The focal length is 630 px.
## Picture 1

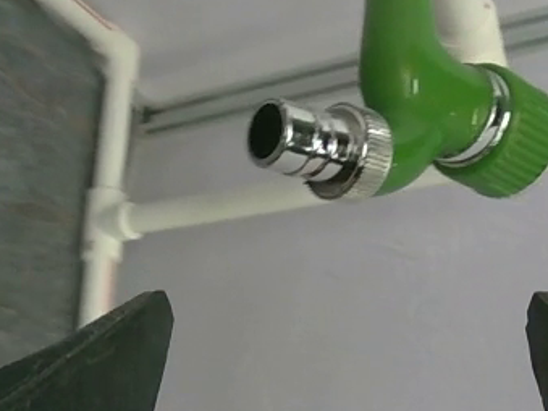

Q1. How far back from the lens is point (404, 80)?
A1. 156 millimetres

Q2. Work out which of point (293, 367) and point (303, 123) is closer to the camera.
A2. point (303, 123)

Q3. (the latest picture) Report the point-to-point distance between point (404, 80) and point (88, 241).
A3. 472 millimetres

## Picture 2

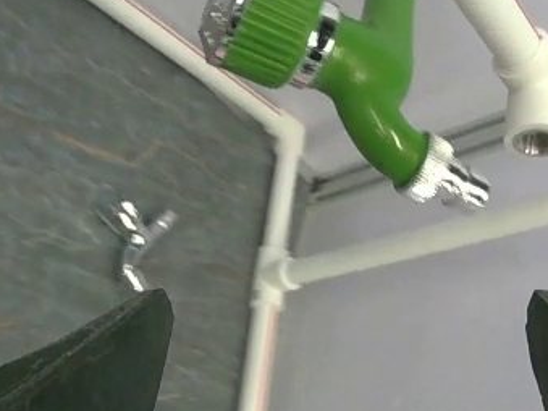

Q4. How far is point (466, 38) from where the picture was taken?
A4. 610 millimetres

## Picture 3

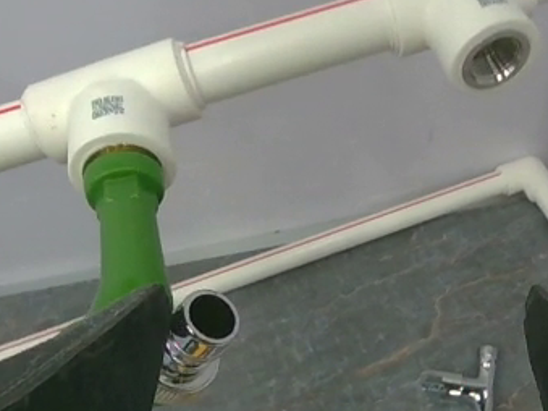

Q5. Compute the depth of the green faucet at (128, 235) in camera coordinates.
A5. 206 millimetres

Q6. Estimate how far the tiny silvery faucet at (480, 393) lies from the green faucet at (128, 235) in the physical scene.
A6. 403 millimetres

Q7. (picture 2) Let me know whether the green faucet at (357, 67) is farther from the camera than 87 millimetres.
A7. yes

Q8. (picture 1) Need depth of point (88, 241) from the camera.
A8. 582 millimetres

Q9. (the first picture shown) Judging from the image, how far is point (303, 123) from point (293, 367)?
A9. 421 millimetres

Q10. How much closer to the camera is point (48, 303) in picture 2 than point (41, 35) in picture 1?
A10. 81 millimetres

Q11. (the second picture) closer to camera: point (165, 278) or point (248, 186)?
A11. point (165, 278)

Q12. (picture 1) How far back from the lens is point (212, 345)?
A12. 576 millimetres

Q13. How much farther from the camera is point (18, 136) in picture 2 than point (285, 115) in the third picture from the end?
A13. 395 millimetres

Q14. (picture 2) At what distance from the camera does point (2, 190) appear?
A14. 511 millimetres

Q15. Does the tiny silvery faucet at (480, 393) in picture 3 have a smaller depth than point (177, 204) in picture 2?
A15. yes

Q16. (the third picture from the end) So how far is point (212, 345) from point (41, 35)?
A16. 318 millimetres

